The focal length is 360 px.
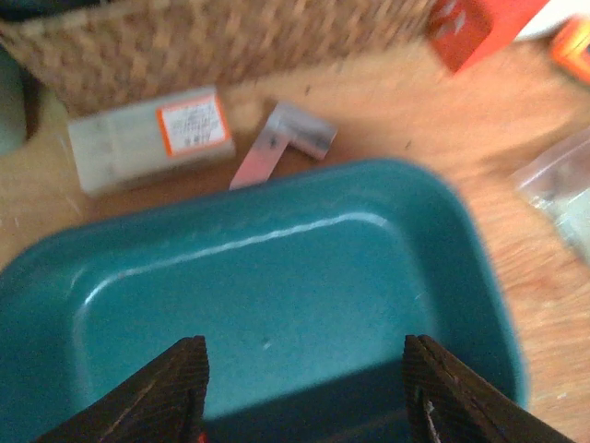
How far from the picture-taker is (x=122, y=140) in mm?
227

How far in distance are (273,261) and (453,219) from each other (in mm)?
112

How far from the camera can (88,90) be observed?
210mm

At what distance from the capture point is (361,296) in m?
0.237

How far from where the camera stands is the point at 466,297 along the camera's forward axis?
20.1 centimetres

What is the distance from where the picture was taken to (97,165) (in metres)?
0.223

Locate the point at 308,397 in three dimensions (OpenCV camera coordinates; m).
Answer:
(0.004, 0.106, 0.221)

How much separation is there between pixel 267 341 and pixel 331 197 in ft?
0.321

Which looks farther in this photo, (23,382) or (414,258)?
(414,258)

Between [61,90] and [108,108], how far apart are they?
29mm

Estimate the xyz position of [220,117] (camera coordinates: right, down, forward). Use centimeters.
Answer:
(-5.3, -7.1, 23.7)

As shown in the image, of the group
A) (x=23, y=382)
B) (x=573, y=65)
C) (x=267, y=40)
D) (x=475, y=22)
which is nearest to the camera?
(x=23, y=382)

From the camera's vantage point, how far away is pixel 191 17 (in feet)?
0.608

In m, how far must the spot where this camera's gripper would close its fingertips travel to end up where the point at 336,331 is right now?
0.141

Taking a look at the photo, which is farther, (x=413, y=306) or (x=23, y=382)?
(x=413, y=306)

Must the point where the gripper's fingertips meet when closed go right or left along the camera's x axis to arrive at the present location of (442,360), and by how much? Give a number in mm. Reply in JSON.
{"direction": "right", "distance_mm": 29}

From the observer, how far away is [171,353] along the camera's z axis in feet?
0.258

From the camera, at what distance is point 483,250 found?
185 mm

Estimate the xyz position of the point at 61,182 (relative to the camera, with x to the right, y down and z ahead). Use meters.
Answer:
(-0.159, -0.029, 0.235)

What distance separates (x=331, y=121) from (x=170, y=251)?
14.5 centimetres

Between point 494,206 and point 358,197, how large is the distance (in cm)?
11.5

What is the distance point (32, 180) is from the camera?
233mm

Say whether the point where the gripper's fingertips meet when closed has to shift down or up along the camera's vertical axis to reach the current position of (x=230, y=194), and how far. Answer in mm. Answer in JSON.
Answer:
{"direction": "up", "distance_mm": 49}

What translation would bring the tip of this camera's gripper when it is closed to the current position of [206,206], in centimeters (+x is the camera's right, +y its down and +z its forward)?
(-4.7, -4.3, 8.1)

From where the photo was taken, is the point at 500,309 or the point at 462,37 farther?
the point at 462,37

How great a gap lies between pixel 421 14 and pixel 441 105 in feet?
0.220

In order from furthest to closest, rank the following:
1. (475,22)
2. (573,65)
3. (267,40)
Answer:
(573,65) → (475,22) → (267,40)
